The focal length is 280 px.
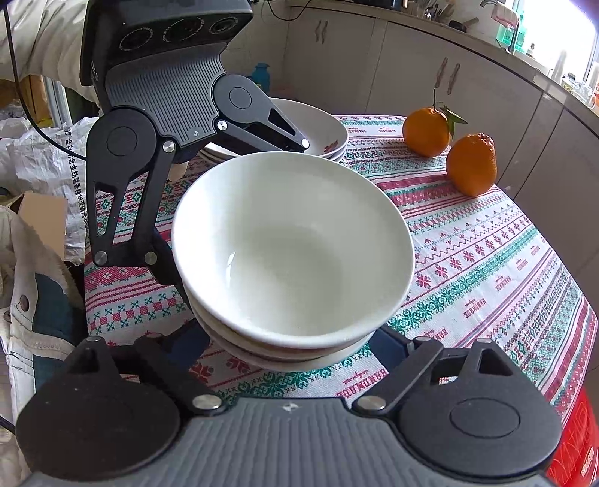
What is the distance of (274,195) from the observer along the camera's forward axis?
0.15 metres

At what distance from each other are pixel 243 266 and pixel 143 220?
60mm

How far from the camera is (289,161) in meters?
0.14

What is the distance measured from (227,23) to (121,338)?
0.693 ft

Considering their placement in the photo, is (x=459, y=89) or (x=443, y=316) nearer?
(x=443, y=316)

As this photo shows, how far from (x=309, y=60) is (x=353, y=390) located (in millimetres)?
1799

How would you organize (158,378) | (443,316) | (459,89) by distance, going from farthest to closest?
(459,89) > (443,316) > (158,378)

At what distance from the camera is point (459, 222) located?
0.979 ft

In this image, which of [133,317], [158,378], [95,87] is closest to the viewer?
[158,378]

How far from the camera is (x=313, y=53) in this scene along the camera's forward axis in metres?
1.35

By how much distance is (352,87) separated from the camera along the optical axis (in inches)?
48.96

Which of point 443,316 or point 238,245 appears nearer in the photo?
point 238,245

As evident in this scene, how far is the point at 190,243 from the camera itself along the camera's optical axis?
0.11 metres

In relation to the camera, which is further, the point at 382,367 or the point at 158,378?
the point at 382,367

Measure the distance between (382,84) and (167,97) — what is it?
1.28 metres

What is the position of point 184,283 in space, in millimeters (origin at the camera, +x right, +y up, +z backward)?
(-38, -10, -95)

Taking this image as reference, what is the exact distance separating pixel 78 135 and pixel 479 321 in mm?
983

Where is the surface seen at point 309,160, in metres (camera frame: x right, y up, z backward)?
(0.010, 0.052, -0.145)

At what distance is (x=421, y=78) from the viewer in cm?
88.3

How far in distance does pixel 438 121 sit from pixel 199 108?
357 millimetres

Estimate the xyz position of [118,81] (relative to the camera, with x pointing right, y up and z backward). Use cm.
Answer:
(-9.5, 9.8, -11.1)

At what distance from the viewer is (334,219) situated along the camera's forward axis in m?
0.15

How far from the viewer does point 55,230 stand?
56.6 cm
